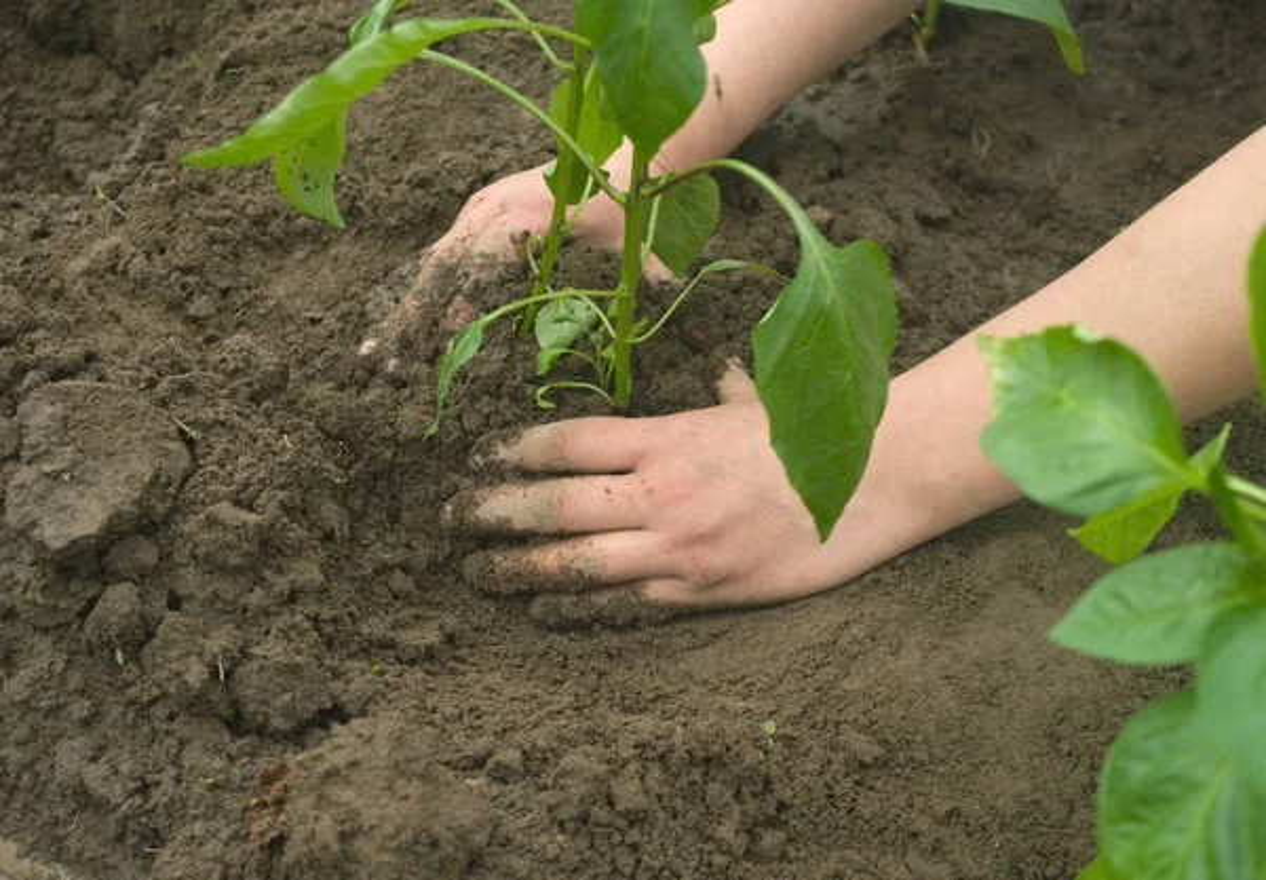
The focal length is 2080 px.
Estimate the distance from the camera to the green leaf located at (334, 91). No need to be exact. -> That's 33 inches.
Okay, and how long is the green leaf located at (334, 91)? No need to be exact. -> Estimated 5 inches.
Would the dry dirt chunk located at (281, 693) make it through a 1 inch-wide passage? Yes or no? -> no
